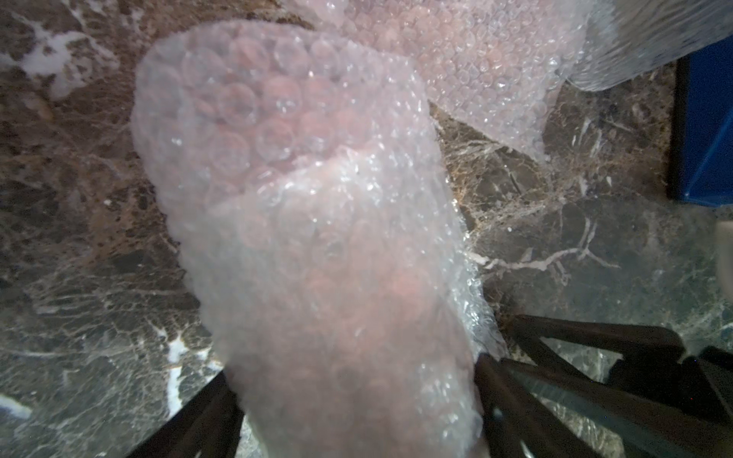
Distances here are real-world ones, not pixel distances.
pixel <584, 228> → pixel <612, 305> length ... 3 inches
pixel <549, 326> → pixel <619, 64> length ... 7 inches
pixel <485, 380> → pixel <97, 37> length ... 8 inches
pixel <584, 228> camera depth ... 8 inches
pixel <612, 305> depth (from camera) ... 8 inches
depth of pixel <549, 326> ... 6 inches
closer one (pixel <633, 358>, pixel <485, 380>) ... pixel <485, 380>
camera range to pixel <97, 37> ... 4 inches
